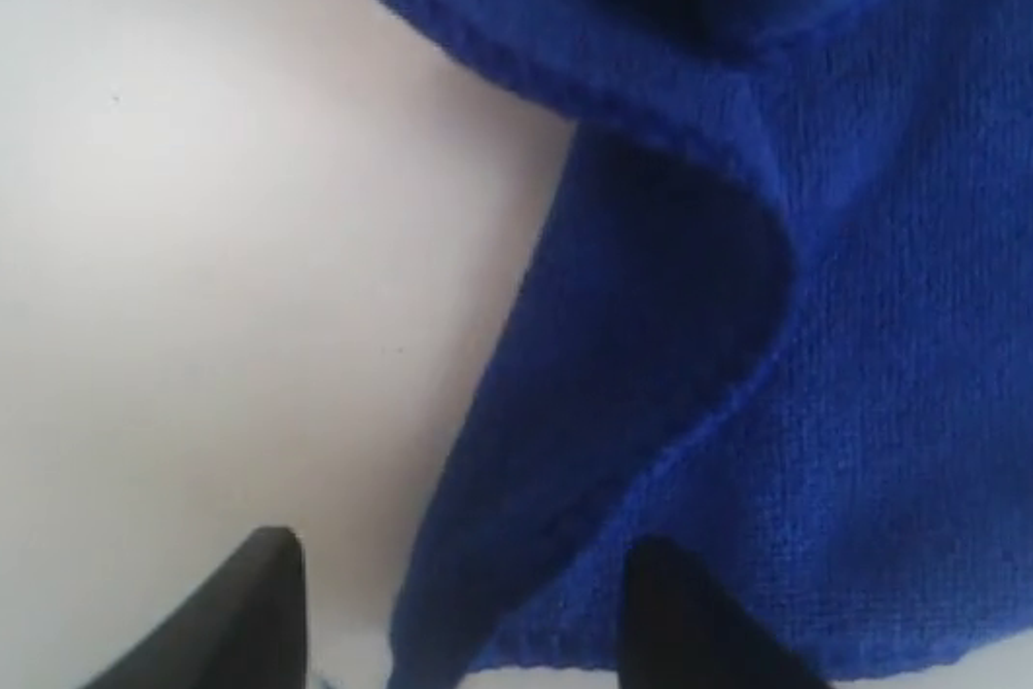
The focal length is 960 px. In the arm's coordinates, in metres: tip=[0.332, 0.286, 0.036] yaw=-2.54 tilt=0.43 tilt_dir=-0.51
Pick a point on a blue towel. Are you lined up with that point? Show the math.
Blue towel: at (854, 374)
Spot straight below the gripper: (481, 576)
Offset right in the picture ≈ 0.051 m
Offset up in the picture ≈ 0.030 m
Picture right, in the arm's axes = (cos(yaw), sin(yaw)) = (cos(-2.54), sin(-2.54)) = (-0.824, -0.566)
Picture up, in the arm's axes = (-sin(yaw), cos(yaw)) = (0.566, -0.824)
Move = offset right * picture right + offset up * picture up = 0.051 * (-0.824, -0.566) + 0.030 * (0.566, -0.824) = (-0.025, -0.054) m
New position = tip + move = (0.332, 0.286) + (-0.025, -0.054) = (0.307, 0.232) m
Length of the move = sqrt((-0.025)^2 + (-0.054)^2) = 0.060 m
Lined up (within 0.02 m)? 0.060 >= 0.02, so no
